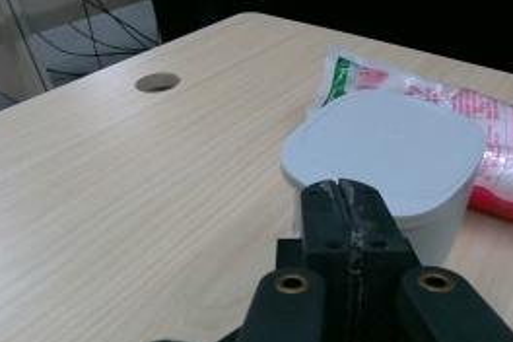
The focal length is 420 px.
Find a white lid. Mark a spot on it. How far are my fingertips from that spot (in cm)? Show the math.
Where the fingertips would meet: pixel (339, 212), depth ≈ 11.4 cm
White lid: pixel (389, 140), depth ≈ 17.9 cm
Ahead = object depth - fingertip depth = 17.9 - 11.4 = 6.5 cm
Right of the fingertips ≈ 2.7 cm
Down from the fingertips ≈ -2.6 cm
Total distance = √(ahead² + right² + down²) = √(6.5² + 2.7² + (-2.6)²) = 7.5 cm
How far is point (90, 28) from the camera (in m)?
1.587
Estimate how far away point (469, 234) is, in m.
0.294
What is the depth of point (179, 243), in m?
0.286
